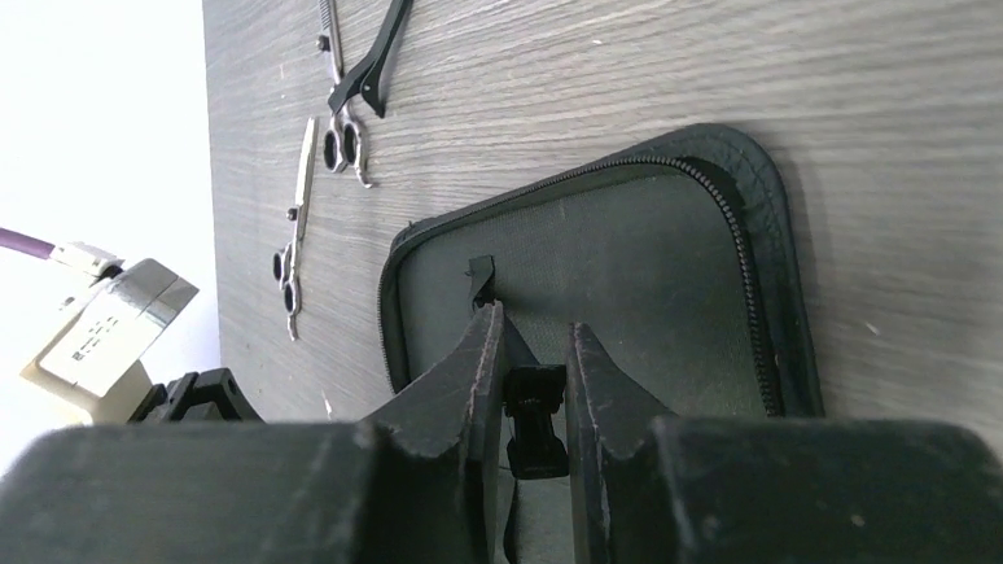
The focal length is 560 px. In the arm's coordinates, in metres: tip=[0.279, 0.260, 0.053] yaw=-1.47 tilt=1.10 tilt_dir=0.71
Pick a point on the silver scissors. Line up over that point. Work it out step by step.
Silver scissors: pixel (288, 257)
Going straight down, the gripper lands at: (634, 316)
Offset right in the image ≈ -0.335 m
Offset up in the image ≈ 0.006 m
Image right, in the arm's axes = (cos(yaw), sin(yaw)) = (cos(-1.47), sin(-1.47)) = (0.101, -0.995)
Image up, in the arm's axes = (-sin(yaw), cos(yaw)) = (0.995, 0.101)
Move = offset right × image right + offset up × image up = -0.335 × (0.101, -0.995) + 0.006 × (0.995, 0.101) = (-0.028, 0.334) m
Target = tip + move = (0.279, 0.260) + (-0.028, 0.334) = (0.251, 0.594) m
Distance to move = √((-0.028)² + 0.334²) = 0.335 m
Lined up before moving (within 0.02 m)? 0.335 ≥ 0.02, so no
